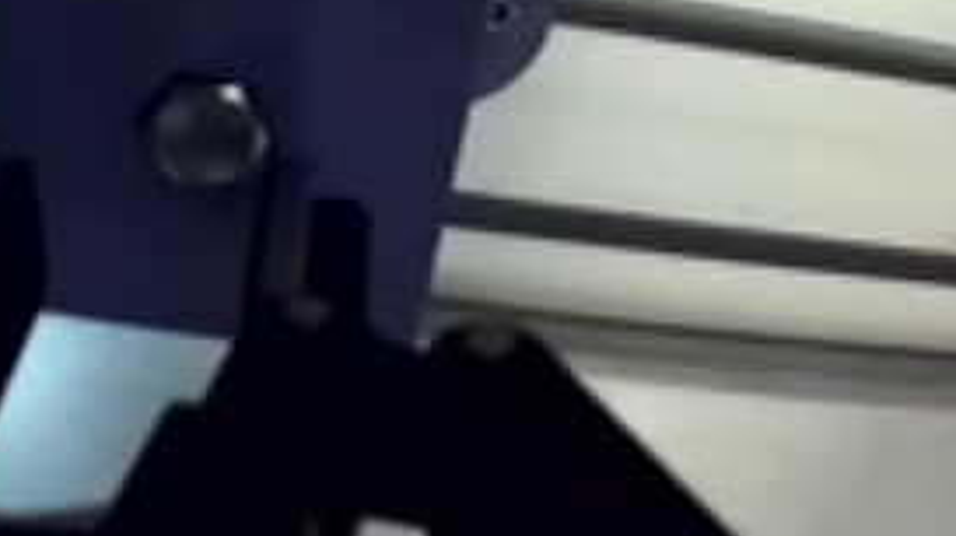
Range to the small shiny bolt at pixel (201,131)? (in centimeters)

around 19.0 cm

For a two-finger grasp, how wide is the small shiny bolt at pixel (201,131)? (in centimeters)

around 1.8 cm

